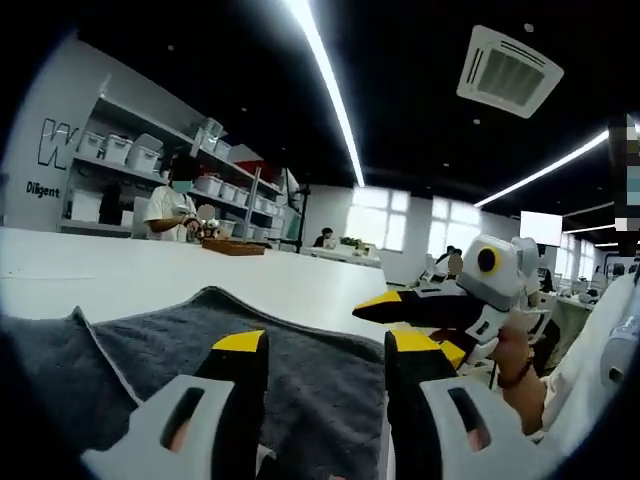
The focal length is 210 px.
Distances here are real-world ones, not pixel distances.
distance from pixel column 372, row 389 to pixel column 156, row 153? 2.45 m
Pixel column 219, row 329 is how far from the camera? 0.26 m
Can you tell me whether pixel column 156, row 153 or pixel column 276, row 175 is closer to the camera? Pixel column 156, row 153
